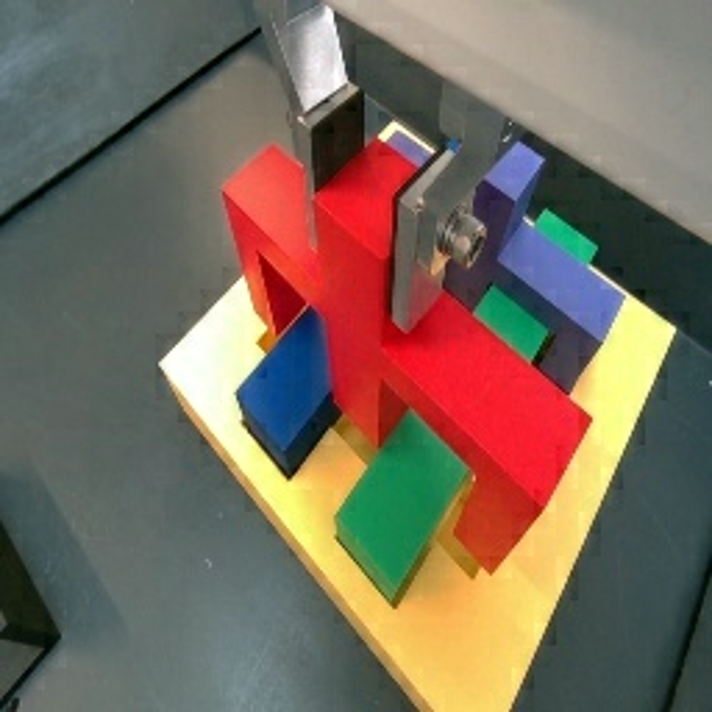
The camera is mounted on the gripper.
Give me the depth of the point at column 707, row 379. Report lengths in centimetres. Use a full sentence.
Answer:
The depth of the point at column 707, row 379 is 32.1 centimetres.
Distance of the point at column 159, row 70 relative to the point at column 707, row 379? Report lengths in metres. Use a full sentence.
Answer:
Going straight from the point at column 707, row 379 to the point at column 159, row 70 covers 0.521 metres.
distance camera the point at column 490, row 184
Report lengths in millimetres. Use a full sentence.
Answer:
The depth of the point at column 490, row 184 is 218 millimetres.
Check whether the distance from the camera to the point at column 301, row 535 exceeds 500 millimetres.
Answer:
No.
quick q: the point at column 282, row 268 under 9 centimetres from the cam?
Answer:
No.
